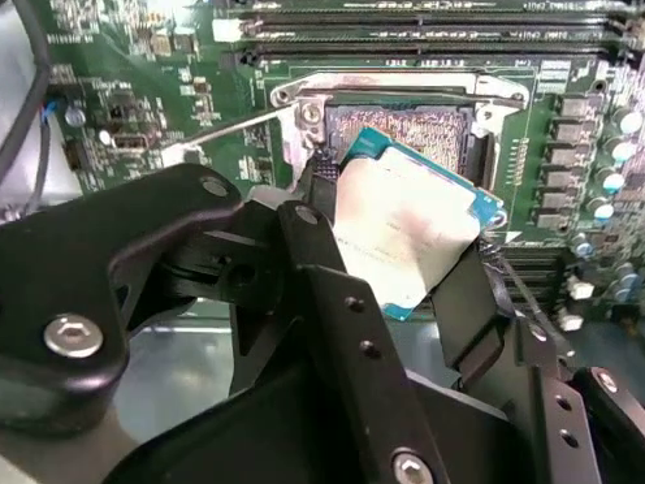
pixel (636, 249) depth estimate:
9.3 in
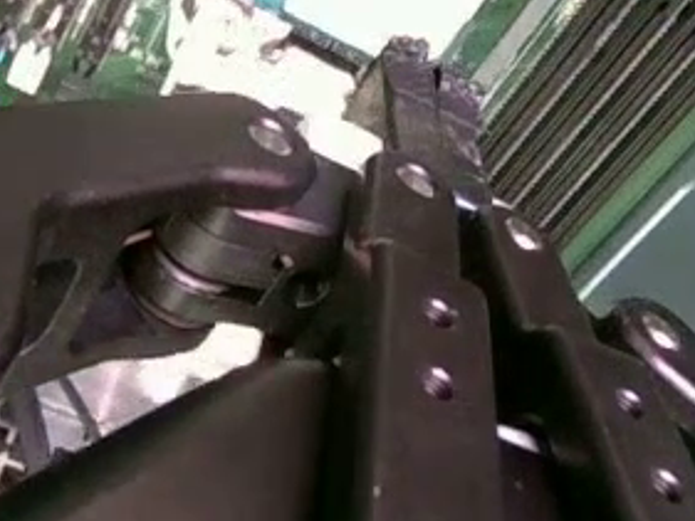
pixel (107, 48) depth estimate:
8.8 in
